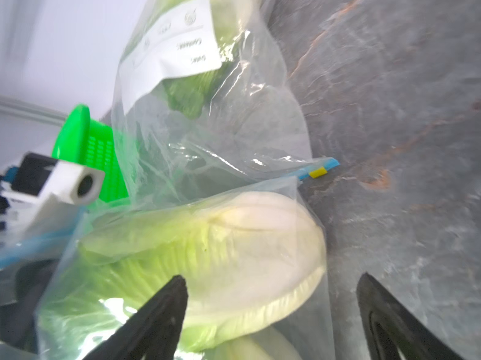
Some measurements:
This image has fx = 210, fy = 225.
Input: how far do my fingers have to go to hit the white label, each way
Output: 8.0 cm left, 9.6 cm up and 13.0 cm forward
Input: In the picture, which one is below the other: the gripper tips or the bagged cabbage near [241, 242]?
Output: the gripper tips
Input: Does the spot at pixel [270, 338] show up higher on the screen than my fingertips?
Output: no
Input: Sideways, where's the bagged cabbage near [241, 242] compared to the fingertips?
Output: 1.9 cm left
